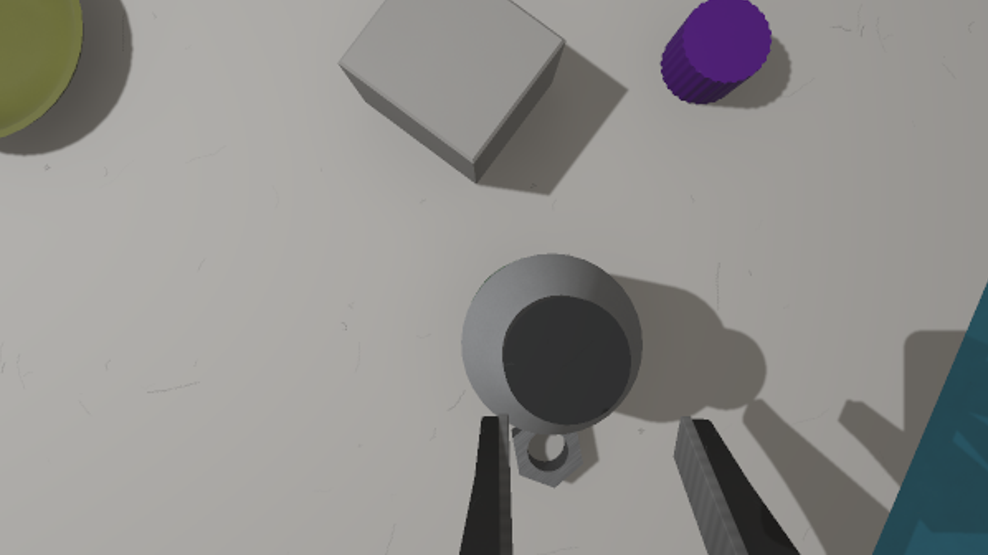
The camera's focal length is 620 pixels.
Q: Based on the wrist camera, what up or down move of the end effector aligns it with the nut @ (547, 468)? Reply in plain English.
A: Measured in the wrist cam image, the nut @ (547, 468)'s vertical distance from the end effector's aim line is 11.2 centimeters down.
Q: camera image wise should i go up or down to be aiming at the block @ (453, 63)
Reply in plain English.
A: To point straight at the block @ (453, 63), the robot's hand shifts in its camera picture up.
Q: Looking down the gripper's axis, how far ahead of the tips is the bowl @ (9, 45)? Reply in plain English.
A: Projected onto the approach axis, the distance from the fingertips to the bowl @ (9, 45) comes to 18.9 centimeters.
